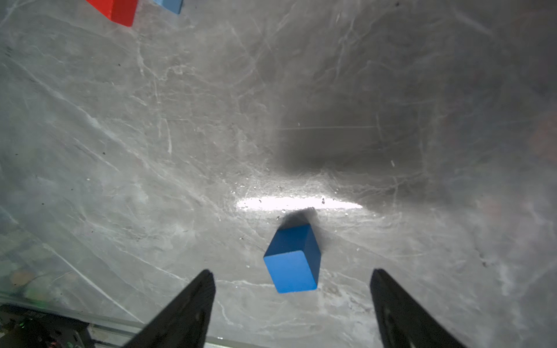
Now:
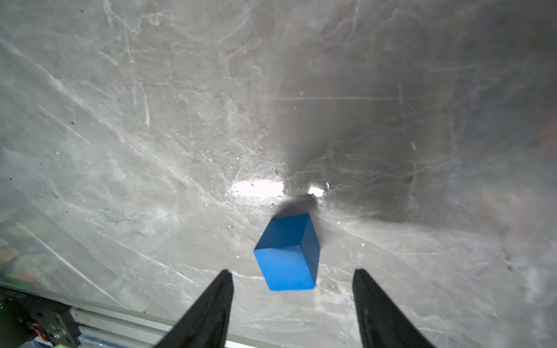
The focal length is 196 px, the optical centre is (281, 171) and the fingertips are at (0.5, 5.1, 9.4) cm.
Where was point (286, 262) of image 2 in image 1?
[291, 267]
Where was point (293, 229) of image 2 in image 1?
[296, 238]
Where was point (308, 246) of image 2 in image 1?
[310, 252]
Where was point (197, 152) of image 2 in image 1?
[212, 175]
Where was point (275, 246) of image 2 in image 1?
[281, 253]
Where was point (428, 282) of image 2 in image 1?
[417, 281]
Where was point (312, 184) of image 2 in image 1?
[312, 198]
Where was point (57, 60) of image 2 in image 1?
[95, 102]
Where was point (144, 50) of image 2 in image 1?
[169, 94]
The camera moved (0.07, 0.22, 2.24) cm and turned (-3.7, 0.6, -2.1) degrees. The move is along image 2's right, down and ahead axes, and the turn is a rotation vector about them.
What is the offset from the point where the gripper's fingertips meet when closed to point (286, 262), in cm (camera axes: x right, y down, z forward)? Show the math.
Match in image 1: (291, 267)
Lens distortion: small, but non-square pixels can throw off triangulation
Depth by eye ≈ 10.9 cm
Right of the camera ≈ 0.3 cm
Down from the camera ≈ 4.7 cm
Offset = (right, down, depth) - fingertips = (0.3, 4.7, 10.9) - (0.5, 5.1, 9.4) = (-0.2, -0.4, 1.5) cm
Between the fingers? maybe
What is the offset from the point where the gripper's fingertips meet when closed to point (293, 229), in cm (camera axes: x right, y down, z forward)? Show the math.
Match in image 1: (296, 238)
Lens distortion: small
Without the rotation = (296, 238) rotated by (3.7, -0.6, 2.1) degrees = (291, 225)
Shift in y = 225 - 229 = -4 px, too small to triangulate
Depth by eye ≈ 11.9 cm
Right of the camera ≈ 0.7 cm
Down from the camera ≈ 3.3 cm
Offset = (right, down, depth) - fingertips = (0.7, 3.3, 11.9) - (0.5, 5.1, 9.4) = (0.2, -1.8, 2.5) cm
Between the fingers? no
